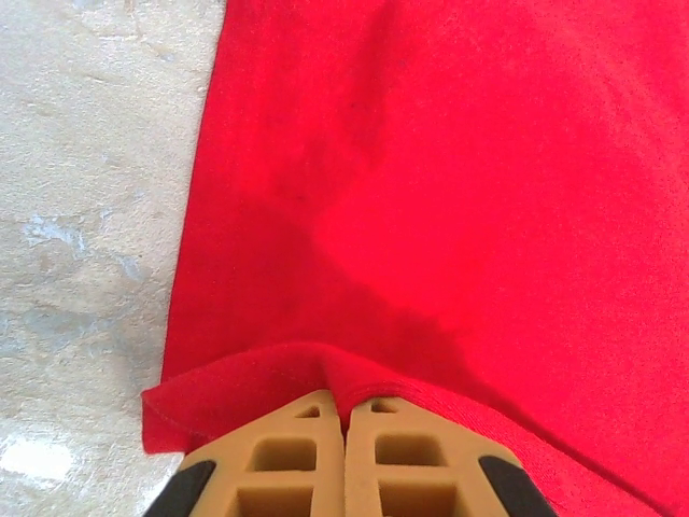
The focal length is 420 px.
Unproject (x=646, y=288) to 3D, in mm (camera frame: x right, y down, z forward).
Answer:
(148, 16, 200)

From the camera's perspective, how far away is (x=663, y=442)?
194 millimetres

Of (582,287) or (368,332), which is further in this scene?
(582,287)

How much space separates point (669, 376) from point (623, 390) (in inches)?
1.16

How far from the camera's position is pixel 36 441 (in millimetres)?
130

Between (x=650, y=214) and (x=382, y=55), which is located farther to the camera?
(x=650, y=214)

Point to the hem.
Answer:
(258, 378)

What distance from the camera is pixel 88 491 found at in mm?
133

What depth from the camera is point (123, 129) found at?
0.144 metres

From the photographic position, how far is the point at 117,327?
139mm

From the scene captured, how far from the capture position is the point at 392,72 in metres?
0.170

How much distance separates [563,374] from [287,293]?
125mm

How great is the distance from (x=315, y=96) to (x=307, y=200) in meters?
0.042

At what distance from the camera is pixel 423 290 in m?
0.166

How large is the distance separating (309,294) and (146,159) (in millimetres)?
74

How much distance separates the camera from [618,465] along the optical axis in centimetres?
18.5

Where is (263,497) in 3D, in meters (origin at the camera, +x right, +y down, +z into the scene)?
(-0.011, 0.035, 0.060)

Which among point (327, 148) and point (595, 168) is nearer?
point (327, 148)
